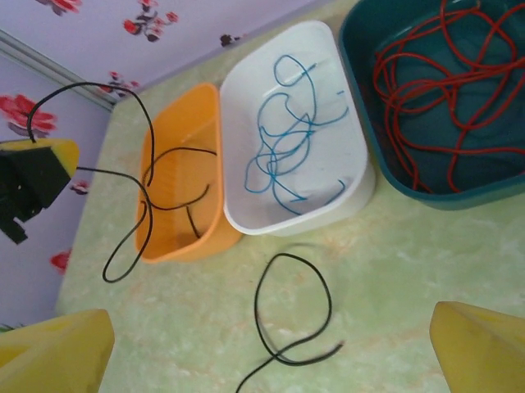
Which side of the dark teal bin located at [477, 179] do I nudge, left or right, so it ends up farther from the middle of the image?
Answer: left
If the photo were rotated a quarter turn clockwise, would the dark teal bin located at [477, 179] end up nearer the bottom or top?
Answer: bottom
